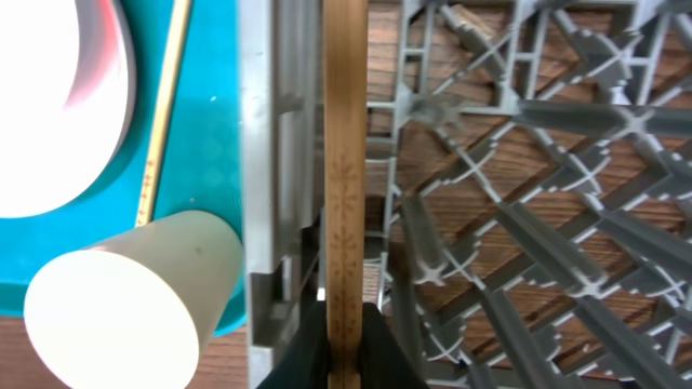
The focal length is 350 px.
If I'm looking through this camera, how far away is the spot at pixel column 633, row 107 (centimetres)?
10.0
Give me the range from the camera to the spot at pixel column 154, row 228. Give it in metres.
0.176
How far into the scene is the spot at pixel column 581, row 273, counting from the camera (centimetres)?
11.4
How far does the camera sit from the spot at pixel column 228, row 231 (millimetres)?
211
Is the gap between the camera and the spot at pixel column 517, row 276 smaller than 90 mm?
no
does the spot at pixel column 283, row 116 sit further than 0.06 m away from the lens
yes
